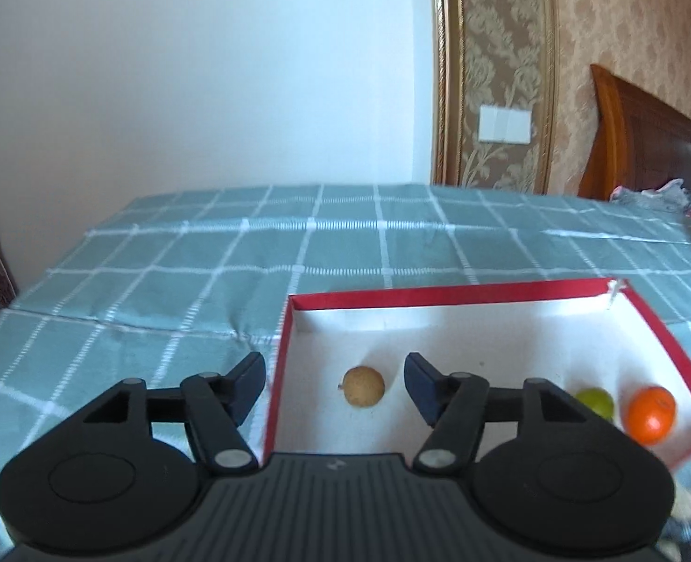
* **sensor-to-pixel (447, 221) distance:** 46 centimeters.
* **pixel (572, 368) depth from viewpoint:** 23 centimeters.
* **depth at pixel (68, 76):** 51 centimeters.
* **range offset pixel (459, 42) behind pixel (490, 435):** 44 centimeters.
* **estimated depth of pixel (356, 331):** 27 centimeters.
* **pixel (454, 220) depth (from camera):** 46 centimeters.
